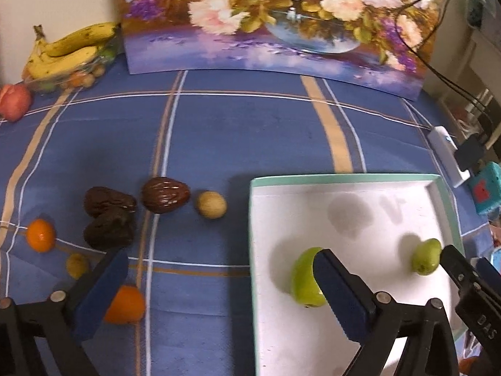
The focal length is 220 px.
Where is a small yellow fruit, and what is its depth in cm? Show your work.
Position in the image: (211, 205)
Endpoints: (196, 205), (226, 205)
Apparent size = 226 − 196 = 30 px
Real size ≈ 2.7 cm
Depth = focal length × real size ÷ apparent size = 220 × 2.7 ÷ 30 = 19.8 cm
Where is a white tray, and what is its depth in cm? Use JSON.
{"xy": [371, 218], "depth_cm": 20.1}
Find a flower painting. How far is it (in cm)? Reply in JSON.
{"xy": [296, 0], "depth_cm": 23.1}
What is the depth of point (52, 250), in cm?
18.5
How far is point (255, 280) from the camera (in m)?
0.15
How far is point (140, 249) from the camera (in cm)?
19.2
